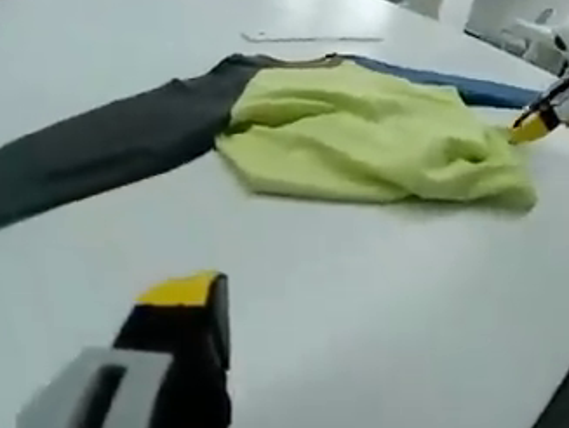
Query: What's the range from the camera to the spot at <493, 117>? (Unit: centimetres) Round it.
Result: I'd say 44 cm.
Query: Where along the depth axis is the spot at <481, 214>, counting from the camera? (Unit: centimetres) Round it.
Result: Estimated at 28 cm.
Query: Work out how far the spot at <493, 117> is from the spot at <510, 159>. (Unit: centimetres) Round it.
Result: About 18 cm apart.
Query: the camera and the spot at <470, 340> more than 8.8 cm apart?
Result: Yep.
